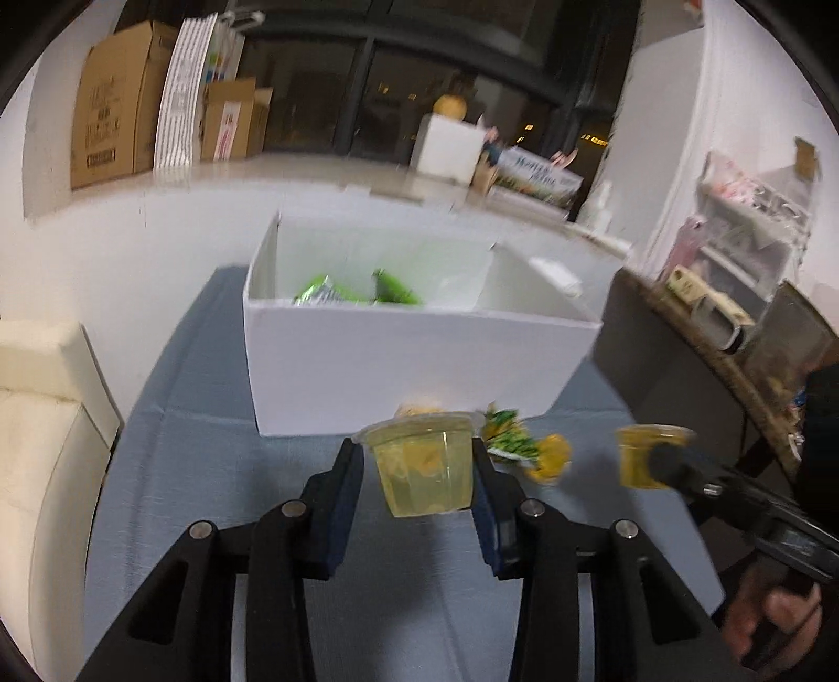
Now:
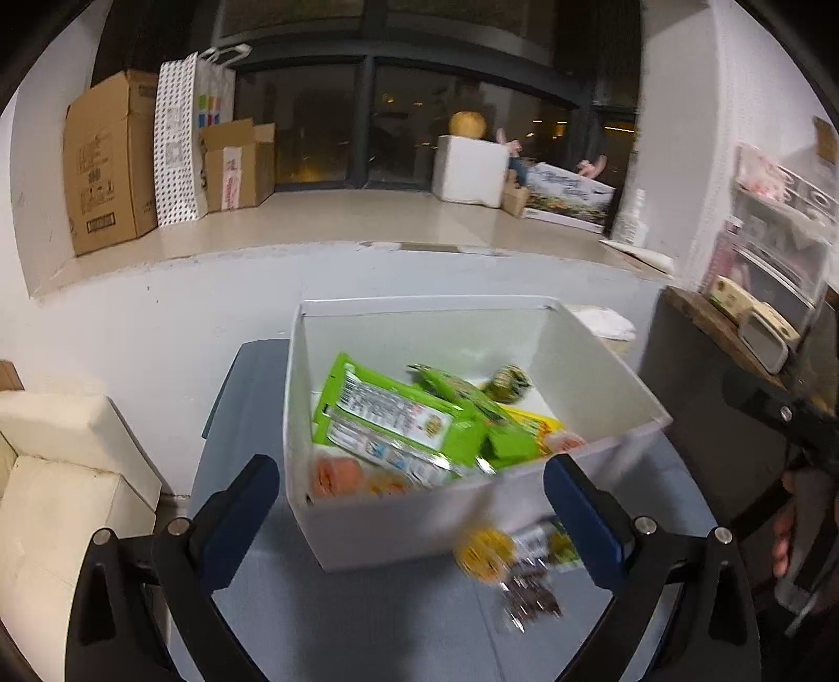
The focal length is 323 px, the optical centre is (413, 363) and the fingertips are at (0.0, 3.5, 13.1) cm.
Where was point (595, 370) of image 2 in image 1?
[534, 296]
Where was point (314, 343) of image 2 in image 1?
[284, 252]
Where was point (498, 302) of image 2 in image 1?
[451, 235]
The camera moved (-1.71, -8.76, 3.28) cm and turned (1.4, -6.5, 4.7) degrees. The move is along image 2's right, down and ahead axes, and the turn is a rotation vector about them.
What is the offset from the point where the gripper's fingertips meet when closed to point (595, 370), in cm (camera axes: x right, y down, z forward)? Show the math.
Same point in image 1: (534, 296)
Lens distortion: too large to triangulate
Estimated depth ≈ 29.2 cm
Right of the camera ≈ 18.5 cm
Down from the camera ≈ 0.7 cm
From the fingertips = (right, down, depth) − fingertips = (18.5, 0.7, 29.2) − (0.0, 3.5, 13.1) = (18.5, -2.8, 16.1) cm
Between the fingers? no
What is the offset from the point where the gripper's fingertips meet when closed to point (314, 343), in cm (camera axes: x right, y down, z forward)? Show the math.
Same point in image 1: (284, 252)
Lens distortion: too large to triangulate
Estimated depth ≈ 31.3 cm
Right of the camera ≈ -9.9 cm
Down from the camera ≈ -2.0 cm
From the fingertips = (right, down, depth) − fingertips = (-9.9, -2.0, 31.3) − (0.0, 3.5, 13.1) = (-9.9, -5.5, 18.2) cm
Between the fingers? no
